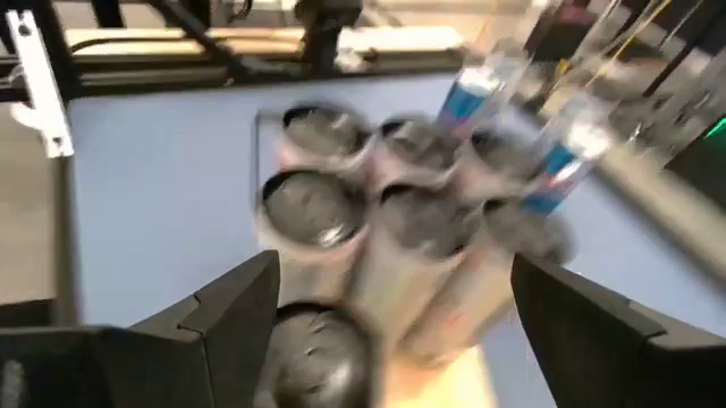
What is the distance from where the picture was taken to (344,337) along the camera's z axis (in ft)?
0.444

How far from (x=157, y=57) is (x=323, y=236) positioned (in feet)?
1.607

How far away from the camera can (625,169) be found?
7.527 ft

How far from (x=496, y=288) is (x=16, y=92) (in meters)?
0.513

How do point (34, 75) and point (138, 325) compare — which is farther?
point (34, 75)

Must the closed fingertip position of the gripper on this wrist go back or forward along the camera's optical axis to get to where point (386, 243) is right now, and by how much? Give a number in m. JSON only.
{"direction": "forward", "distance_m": 0.070}

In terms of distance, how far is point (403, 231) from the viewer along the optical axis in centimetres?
18.4

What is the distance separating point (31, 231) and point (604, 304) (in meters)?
0.473

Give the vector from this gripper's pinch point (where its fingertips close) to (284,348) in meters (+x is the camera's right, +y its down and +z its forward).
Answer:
(-0.041, 0.032, 0.020)

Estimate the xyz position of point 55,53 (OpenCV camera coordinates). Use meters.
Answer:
(-0.352, -0.170, 0.407)

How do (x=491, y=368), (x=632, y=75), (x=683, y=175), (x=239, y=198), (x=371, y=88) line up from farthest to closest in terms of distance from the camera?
(x=632, y=75) → (x=683, y=175) → (x=371, y=88) → (x=239, y=198) → (x=491, y=368)

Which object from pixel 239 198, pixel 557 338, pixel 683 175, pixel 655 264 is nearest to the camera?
pixel 557 338

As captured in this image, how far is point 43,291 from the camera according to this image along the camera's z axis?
1.033ft

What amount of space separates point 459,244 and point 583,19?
11.565ft

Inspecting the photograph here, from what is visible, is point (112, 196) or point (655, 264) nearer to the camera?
point (112, 196)

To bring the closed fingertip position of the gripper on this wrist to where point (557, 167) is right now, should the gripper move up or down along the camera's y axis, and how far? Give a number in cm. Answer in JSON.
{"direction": "up", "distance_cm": 6.5}

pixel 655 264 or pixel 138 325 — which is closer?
pixel 138 325

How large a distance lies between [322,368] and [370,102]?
0.542 metres

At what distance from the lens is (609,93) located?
9.694ft

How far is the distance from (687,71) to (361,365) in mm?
3707

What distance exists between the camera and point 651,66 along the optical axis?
3.144m

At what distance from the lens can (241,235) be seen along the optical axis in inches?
15.10

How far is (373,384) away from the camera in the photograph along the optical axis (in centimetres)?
12.9

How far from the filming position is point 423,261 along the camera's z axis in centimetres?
17.7

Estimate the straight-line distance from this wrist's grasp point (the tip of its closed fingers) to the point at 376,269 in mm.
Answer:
86

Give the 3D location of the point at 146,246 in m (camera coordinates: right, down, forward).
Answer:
(-0.213, 0.039, 0.349)

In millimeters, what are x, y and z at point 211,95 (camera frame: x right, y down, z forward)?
(-227, -158, 527)
